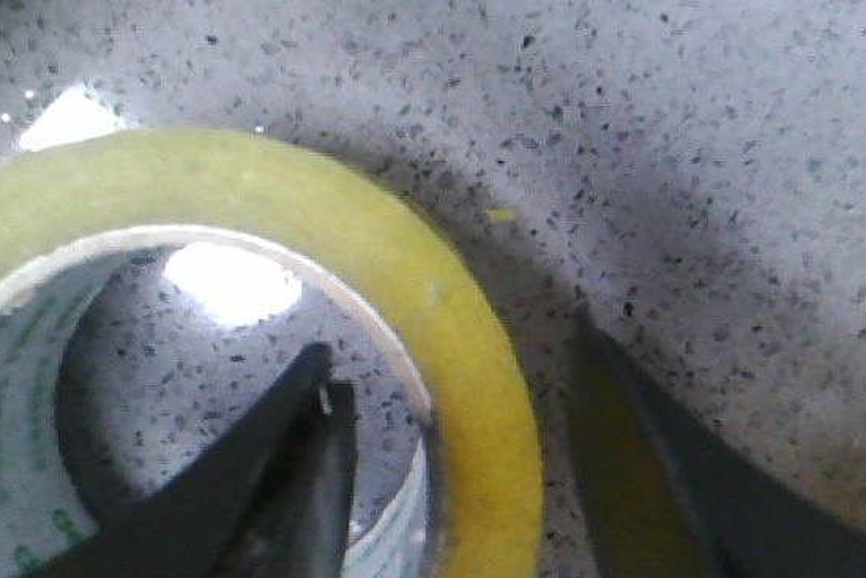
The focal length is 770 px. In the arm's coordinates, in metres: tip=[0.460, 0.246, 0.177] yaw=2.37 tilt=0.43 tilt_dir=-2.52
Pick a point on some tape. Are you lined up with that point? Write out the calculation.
Tape: pixel (78, 206)
Spot straight below the gripper: (462, 395)
Gap right in the image ≈ -0.055 m
Gap up in the image ≈ 0.030 m
Image right, in the arm's axes = (cos(yaw), sin(yaw)) = (cos(2.37), sin(2.37)) = (-0.717, 0.697)
Image up, in the arm's axes = (-sin(yaw), cos(yaw)) = (-0.697, -0.717)
Move = gap right × image right + gap up × image up = -0.055 × (-0.717, 0.697) + 0.030 × (-0.697, -0.717) = (0.019, -0.060) m
Target = tip + move = (0.460, 0.246) + (0.019, -0.060) = (0.479, 0.186) m
Distance to move = √(0.019² + (-0.060)²) = 0.063 m
Lined up (within 0.02 m)? 0.063 ≥ 0.02, so no
